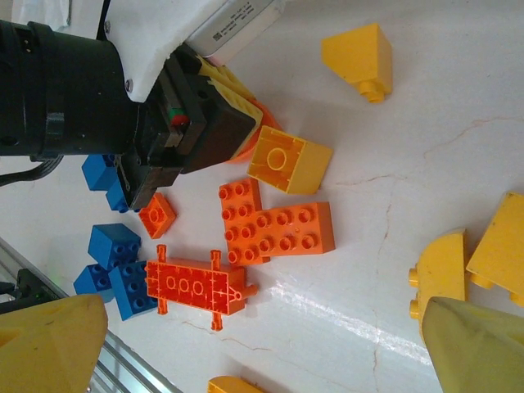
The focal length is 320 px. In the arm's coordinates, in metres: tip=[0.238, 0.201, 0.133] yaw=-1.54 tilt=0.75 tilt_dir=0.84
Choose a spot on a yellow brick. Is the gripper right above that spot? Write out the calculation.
Yellow brick: at (286, 164)
Where the gripper would land: (377, 257)
Gap right in the image ≈ -0.040 m
Gap up in the image ≈ 0.054 m
Image right, in the arm's axes = (cos(yaw), sin(yaw)) = (cos(-1.54), sin(-1.54)) = (0.031, -1.000)
Image up, in the arm's axes = (-sin(yaw), cos(yaw)) = (1.000, 0.031)
Move = gap right × image right + gap up × image up = -0.040 × (0.031, -1.000) + 0.054 × (1.000, 0.031) = (0.053, 0.042) m
Target = tip + move = (0.238, 0.201) + (0.053, 0.042) = (0.291, 0.243) m
Length of the move = √(0.053² + 0.042²) = 0.068 m
Lined up (within 0.02 m)? 0.068 ≥ 0.02, so no
